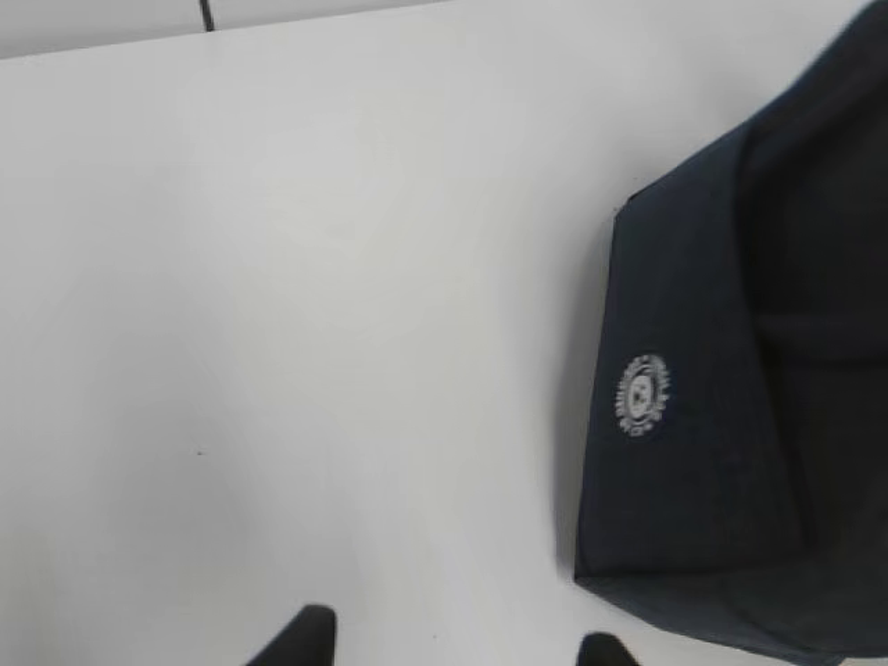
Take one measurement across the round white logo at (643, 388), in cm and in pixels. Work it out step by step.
Actual size ≈ 3.2 cm
Edges: (628, 435), (655, 356)
Apparent size = √((655 - 628)² + (435 - 356)²) = 83 px
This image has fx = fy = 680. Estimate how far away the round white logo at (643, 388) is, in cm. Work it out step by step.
Distance from the camera = focal length × actual size / apparent size = 680 × 3.2 / 83 = 26.2 cm
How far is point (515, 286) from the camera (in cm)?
37.2
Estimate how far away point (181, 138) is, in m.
0.40
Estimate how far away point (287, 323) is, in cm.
34.7
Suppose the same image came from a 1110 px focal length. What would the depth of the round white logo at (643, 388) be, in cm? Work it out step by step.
Distance from the camera = focal length × actual size / apparent size = 1110 × 3.2 / 83 = 42.8 cm
